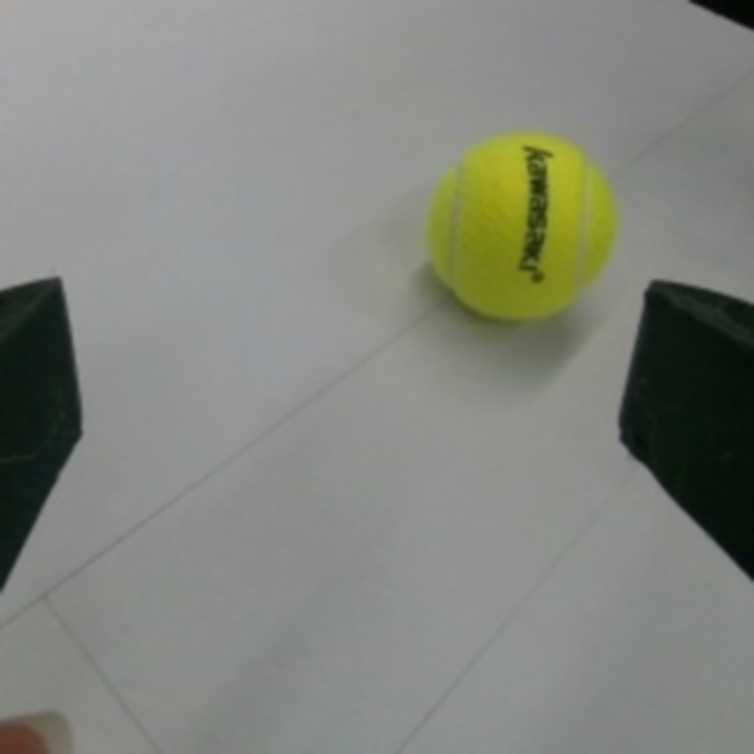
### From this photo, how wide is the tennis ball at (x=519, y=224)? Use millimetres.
Roughly 62 mm

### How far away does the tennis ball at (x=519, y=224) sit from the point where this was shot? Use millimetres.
Roughly 220 mm

